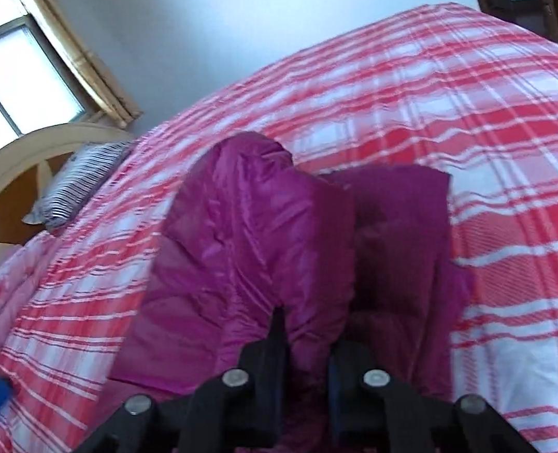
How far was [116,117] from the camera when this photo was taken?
1712 millimetres

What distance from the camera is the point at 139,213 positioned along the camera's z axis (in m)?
0.646

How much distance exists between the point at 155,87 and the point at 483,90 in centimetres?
235.3

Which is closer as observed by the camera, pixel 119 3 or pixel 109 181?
pixel 109 181

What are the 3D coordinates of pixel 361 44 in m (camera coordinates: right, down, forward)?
(0.228, -0.525, 0.798)

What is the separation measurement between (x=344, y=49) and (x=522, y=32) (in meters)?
0.535

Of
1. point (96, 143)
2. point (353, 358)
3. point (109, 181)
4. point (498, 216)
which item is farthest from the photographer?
point (96, 143)

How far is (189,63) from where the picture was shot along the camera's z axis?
201.8cm

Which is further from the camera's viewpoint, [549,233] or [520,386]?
[549,233]

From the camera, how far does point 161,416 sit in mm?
69

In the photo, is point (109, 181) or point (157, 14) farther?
point (157, 14)

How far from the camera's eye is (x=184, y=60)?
2.010 m

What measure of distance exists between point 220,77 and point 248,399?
2307mm

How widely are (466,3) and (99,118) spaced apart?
2456 millimetres

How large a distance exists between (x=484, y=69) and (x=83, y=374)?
0.688 m

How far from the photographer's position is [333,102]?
1.691 feet

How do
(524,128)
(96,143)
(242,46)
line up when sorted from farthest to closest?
(242,46)
(96,143)
(524,128)

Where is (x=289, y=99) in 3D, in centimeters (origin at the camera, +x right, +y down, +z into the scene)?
(2.0, -27.2, 65.4)

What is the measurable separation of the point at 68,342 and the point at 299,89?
681 millimetres

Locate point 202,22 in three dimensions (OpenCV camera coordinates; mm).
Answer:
(-536, -1385, 1823)

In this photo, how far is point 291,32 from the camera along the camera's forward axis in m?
1.818

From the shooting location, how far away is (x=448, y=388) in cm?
13.2

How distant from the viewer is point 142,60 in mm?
2013
